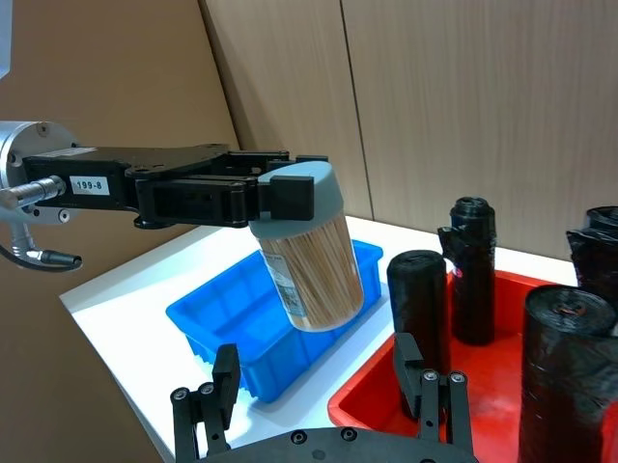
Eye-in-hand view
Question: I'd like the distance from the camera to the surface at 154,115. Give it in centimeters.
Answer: 79.3cm

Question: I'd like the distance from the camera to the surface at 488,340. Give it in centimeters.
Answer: 40.0cm

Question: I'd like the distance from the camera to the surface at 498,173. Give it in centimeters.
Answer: 52.7cm

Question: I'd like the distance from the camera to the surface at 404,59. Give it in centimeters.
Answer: 55.4cm

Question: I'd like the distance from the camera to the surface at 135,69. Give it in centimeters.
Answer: 75.0cm

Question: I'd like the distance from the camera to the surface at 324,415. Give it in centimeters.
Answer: 37.5cm

